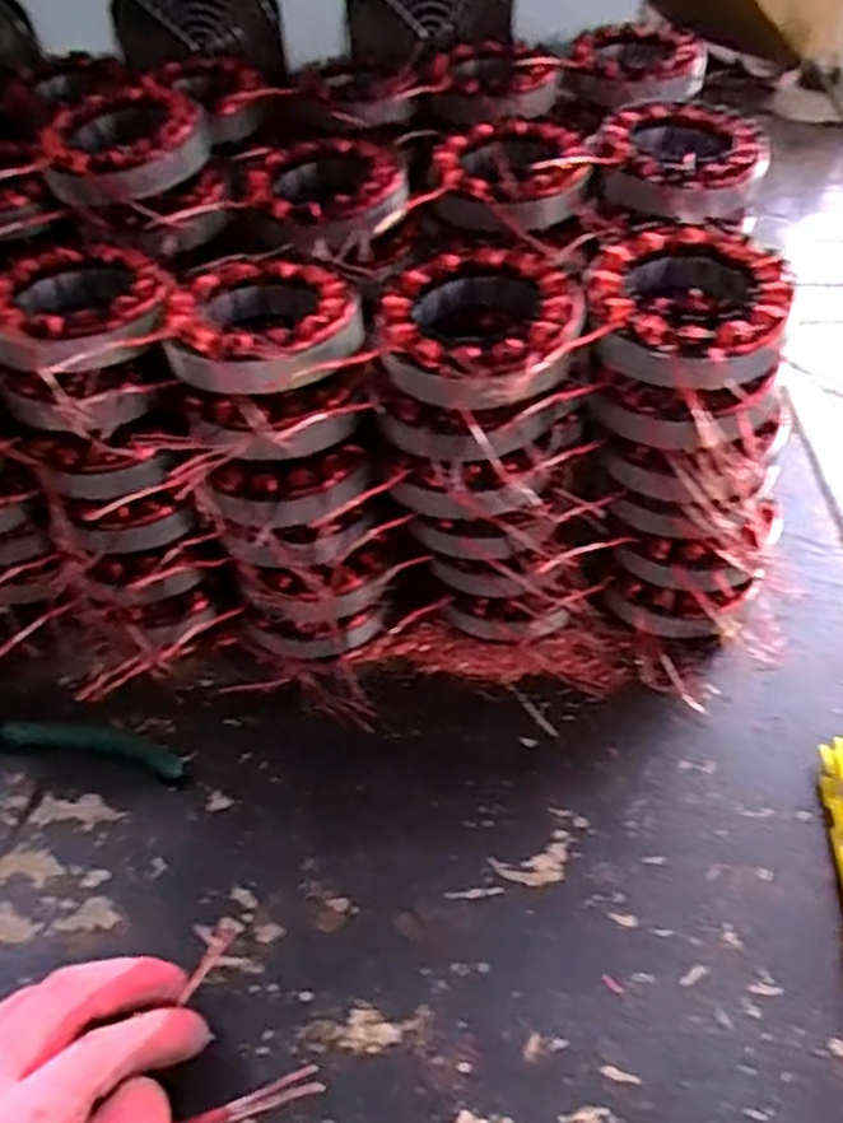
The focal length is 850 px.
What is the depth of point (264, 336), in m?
0.37
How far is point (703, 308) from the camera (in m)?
0.35
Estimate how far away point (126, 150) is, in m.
0.43
